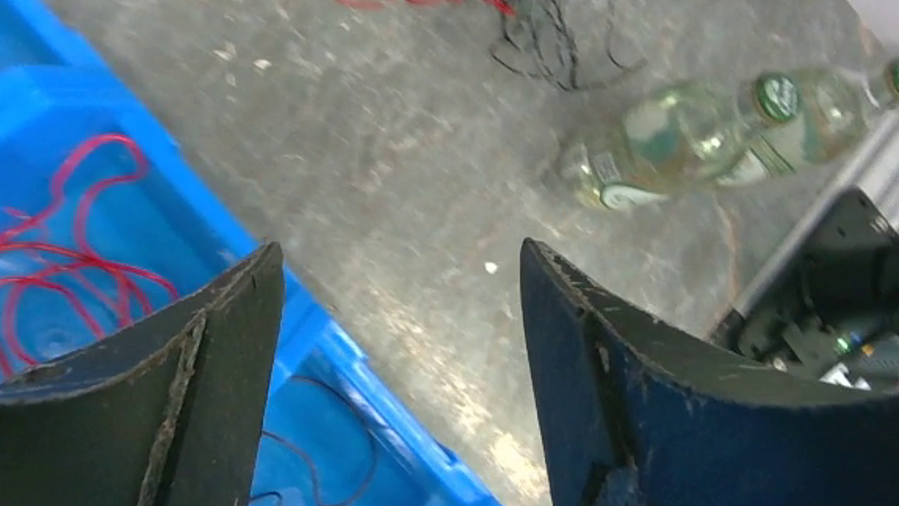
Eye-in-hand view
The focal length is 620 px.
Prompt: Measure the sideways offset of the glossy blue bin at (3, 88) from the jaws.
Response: Estimate: 16.4cm left.

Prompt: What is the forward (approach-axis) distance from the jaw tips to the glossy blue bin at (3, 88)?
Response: 11.0cm.

